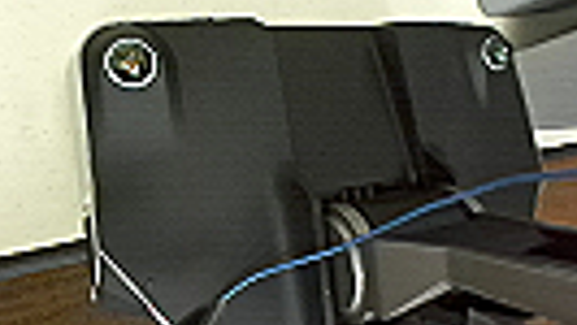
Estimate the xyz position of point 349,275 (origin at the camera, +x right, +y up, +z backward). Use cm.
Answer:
(6.1, -11.3, -40.1)

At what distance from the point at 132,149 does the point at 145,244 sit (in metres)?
0.102

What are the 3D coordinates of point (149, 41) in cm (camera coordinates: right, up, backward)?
(-15.4, 13.5, -43.2)

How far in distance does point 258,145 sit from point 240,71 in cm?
9.2

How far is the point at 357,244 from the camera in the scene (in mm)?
384

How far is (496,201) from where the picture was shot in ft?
1.908

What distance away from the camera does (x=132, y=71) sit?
41.3 cm

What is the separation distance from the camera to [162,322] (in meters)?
0.399

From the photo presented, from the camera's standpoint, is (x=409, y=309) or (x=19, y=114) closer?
(x=409, y=309)

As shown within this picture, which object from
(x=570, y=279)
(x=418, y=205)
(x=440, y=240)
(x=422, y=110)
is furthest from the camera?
(x=422, y=110)

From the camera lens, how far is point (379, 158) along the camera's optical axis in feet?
1.808

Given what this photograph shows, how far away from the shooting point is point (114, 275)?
401mm

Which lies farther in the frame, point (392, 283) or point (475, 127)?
point (475, 127)

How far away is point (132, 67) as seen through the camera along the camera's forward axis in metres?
0.414

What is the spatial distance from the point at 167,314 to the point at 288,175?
0.642 ft

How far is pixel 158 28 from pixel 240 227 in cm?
24.5

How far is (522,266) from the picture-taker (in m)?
0.255

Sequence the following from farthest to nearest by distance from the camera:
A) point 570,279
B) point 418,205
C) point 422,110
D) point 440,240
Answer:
point 422,110 → point 418,205 → point 440,240 → point 570,279

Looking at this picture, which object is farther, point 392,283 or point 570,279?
point 392,283

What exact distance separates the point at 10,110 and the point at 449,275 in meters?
0.673

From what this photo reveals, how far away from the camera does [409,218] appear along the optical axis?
394 mm

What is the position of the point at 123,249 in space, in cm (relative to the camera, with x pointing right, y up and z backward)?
(-17.0, -8.9, -40.7)

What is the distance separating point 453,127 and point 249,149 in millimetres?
307
